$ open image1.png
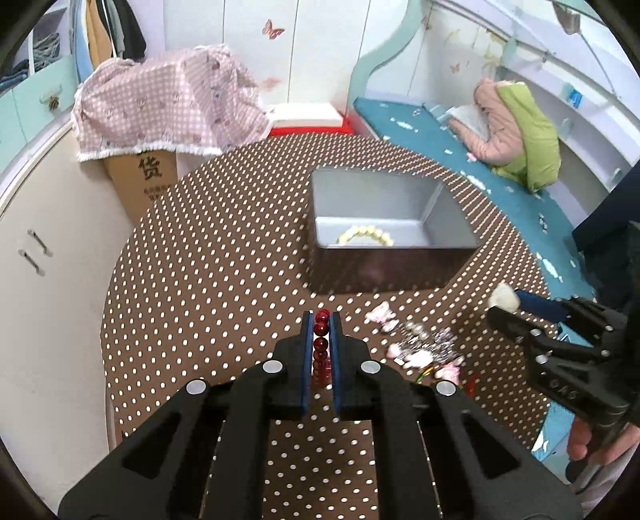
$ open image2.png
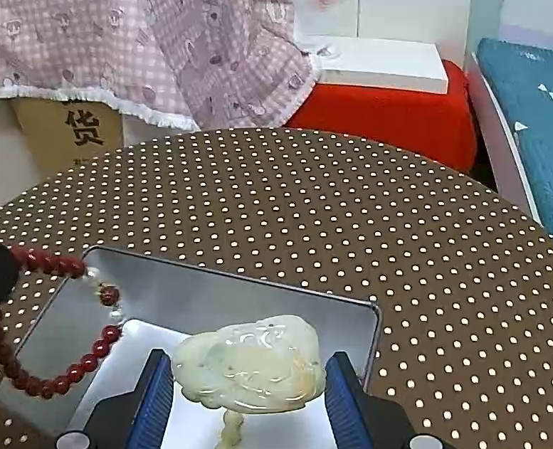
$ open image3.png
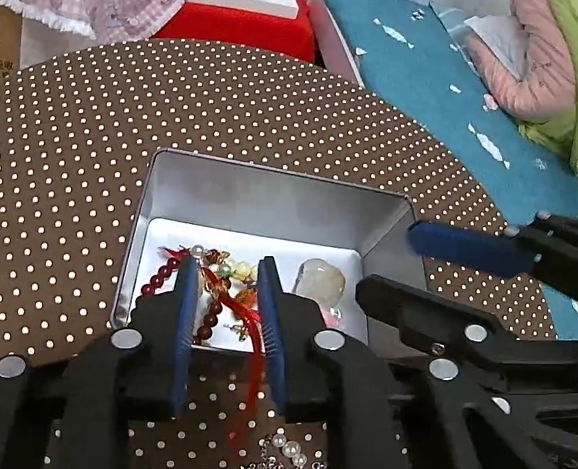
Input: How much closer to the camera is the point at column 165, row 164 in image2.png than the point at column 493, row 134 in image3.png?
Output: 62.6 centimetres
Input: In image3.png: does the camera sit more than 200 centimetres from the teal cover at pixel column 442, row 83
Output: nope
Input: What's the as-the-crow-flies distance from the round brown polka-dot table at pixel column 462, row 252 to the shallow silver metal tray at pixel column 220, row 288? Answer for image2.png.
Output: approximately 17.2 centimetres
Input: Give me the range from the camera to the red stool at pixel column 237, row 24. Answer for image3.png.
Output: approximately 107.5 centimetres
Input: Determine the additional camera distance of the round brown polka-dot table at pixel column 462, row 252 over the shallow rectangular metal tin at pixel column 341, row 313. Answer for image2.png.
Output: approximately 9.7 centimetres
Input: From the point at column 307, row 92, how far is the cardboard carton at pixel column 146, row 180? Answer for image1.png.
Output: approximately 106.4 centimetres
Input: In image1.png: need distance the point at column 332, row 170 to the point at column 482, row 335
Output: approximately 22.4 centimetres
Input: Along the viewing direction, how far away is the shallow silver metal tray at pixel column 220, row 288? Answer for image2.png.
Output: approximately 19.5 centimetres
